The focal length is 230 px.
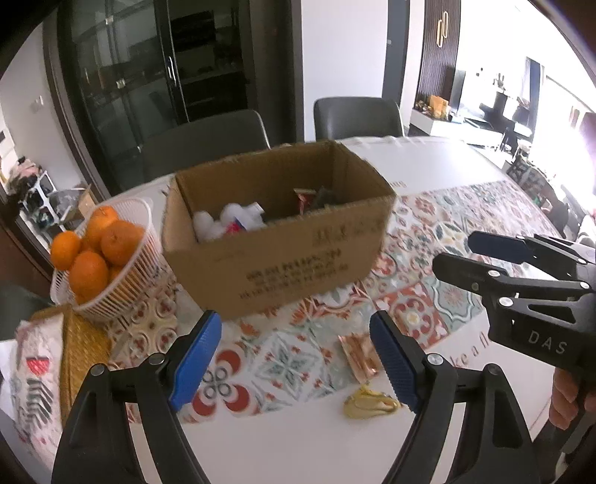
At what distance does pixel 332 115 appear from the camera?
636 millimetres

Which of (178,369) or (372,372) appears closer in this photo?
(178,369)

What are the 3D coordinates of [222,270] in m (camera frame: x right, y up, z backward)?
(-0.068, -0.017, -0.208)

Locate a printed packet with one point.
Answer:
(33,376)

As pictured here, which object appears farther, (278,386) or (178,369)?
(278,386)

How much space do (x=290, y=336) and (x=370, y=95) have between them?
1.65 meters

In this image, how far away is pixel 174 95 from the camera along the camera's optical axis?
0.99 meters

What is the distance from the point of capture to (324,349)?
26.8cm

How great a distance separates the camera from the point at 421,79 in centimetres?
180.5

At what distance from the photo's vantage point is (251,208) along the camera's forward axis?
0.29m

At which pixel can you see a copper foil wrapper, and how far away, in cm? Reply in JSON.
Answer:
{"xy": [359, 353], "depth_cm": 24.4}

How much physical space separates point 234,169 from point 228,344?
0.757ft

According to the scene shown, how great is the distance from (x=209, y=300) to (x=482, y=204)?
64.9 centimetres

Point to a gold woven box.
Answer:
(81, 357)

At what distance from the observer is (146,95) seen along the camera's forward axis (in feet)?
3.09

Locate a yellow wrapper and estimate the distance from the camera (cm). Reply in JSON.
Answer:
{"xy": [371, 404], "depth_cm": 20.8}

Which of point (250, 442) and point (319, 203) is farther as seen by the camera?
point (319, 203)

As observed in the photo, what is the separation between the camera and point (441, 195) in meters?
0.46

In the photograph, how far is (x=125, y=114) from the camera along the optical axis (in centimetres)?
94.0

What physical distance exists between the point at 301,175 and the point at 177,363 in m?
0.30

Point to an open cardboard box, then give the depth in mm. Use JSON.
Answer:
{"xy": [298, 256], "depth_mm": 228}

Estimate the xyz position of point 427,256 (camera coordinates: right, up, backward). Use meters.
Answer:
(0.229, -0.006, -0.351)

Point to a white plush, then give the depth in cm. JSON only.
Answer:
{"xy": [212, 223], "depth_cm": 30.9}
